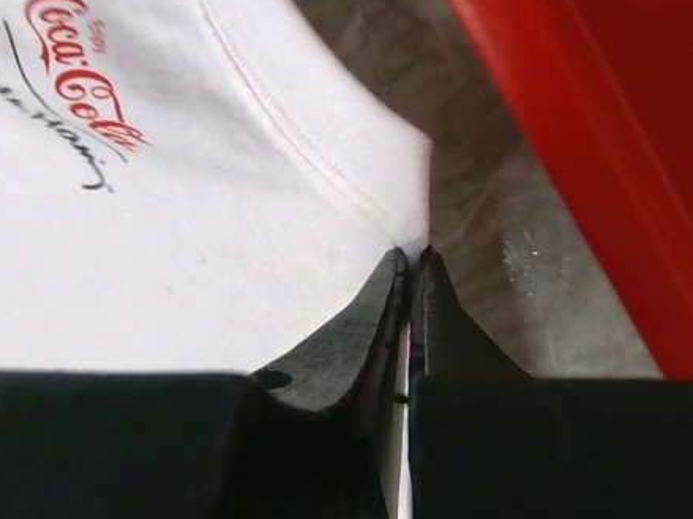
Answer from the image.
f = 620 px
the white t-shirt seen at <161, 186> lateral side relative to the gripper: left
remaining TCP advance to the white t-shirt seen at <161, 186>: 6 cm
